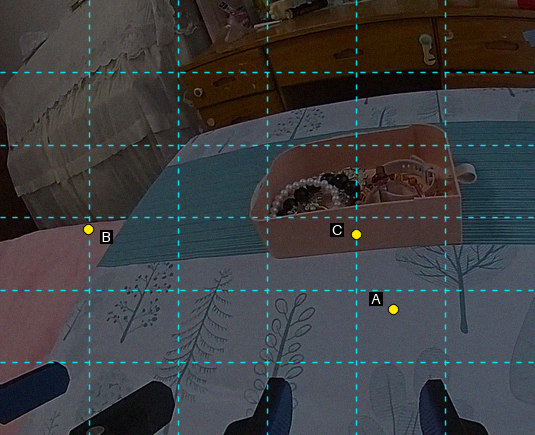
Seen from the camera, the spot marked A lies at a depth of 253 millimetres.
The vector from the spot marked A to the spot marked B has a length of 1115 millimetres.
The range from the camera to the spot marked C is 294 millimetres.
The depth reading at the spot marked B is 1134 millimetres.
